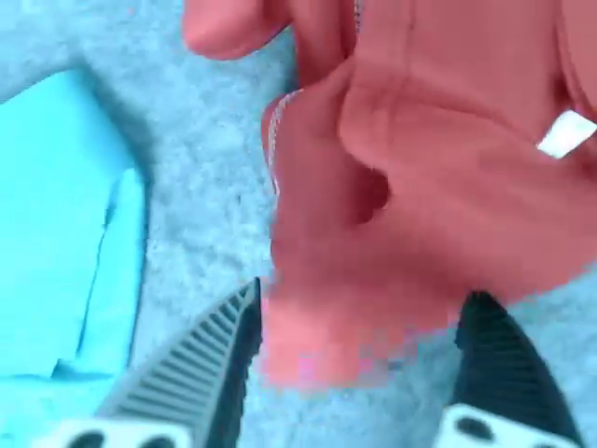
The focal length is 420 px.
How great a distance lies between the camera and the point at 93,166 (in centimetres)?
17.8

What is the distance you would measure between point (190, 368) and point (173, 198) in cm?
11.6

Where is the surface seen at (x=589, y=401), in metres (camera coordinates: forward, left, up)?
(0.230, -0.163, -0.099)

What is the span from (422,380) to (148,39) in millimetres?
211

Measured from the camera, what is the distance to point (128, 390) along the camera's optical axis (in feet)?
0.275

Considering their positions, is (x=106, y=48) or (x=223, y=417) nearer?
(x=223, y=417)

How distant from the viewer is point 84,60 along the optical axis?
0.175m

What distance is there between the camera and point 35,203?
0.181 m

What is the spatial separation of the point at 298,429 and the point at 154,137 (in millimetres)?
176

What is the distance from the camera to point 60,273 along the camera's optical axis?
7.73 inches

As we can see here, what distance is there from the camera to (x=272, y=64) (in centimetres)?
17.6

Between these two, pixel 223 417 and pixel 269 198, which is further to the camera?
pixel 269 198

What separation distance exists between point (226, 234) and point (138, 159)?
0.170 feet

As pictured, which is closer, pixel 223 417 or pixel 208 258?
pixel 223 417

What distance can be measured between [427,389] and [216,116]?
0.587ft

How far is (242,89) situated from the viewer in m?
0.179

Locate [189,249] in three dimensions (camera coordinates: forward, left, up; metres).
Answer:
(0.204, 0.048, -0.014)

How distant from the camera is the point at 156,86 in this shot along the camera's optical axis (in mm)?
179

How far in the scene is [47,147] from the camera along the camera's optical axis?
0.573 ft

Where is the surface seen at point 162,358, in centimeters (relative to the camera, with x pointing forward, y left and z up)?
(9.3, 2.8, -3.0)

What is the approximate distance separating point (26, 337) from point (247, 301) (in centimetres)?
15.4
